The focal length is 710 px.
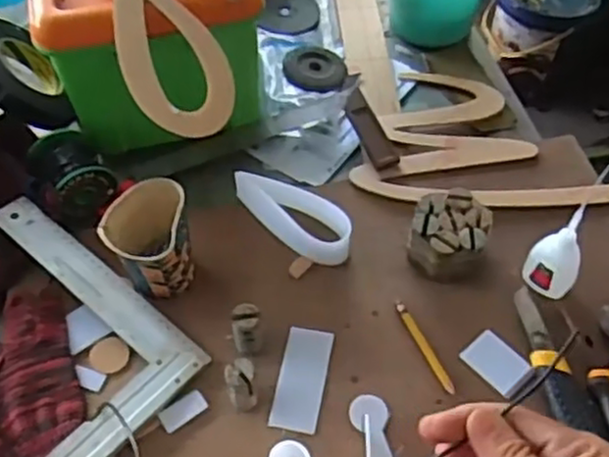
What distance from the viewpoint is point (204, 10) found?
0.634 m

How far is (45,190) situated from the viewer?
2.241ft

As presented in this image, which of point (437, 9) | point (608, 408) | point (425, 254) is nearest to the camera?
point (608, 408)

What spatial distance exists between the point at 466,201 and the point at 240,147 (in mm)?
258

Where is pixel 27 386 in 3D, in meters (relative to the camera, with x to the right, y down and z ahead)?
(-0.233, 0.134, 0.599)

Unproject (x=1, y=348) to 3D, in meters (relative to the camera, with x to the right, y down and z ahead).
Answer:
(-0.266, 0.106, 0.624)

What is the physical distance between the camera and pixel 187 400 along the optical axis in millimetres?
594

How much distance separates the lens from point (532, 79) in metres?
1.562

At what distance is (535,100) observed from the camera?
158.6 centimetres

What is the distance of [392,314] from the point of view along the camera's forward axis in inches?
25.27

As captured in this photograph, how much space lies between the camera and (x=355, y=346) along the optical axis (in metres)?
0.625

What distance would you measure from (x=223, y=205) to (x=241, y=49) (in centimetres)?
16.3

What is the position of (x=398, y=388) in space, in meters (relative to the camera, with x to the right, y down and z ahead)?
(0.080, 0.137, 0.602)

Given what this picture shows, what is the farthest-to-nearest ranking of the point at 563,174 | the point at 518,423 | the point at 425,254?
1. the point at 563,174
2. the point at 425,254
3. the point at 518,423

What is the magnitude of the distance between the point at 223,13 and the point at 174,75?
0.262 feet

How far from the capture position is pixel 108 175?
0.706m

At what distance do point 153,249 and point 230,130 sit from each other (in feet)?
0.694

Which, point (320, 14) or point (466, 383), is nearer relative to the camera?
point (466, 383)

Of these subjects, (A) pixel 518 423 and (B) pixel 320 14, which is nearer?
(A) pixel 518 423

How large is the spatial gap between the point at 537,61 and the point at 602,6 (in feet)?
0.562

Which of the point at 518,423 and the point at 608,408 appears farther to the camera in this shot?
the point at 608,408

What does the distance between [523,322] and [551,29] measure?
1034mm

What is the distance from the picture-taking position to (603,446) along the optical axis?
356mm
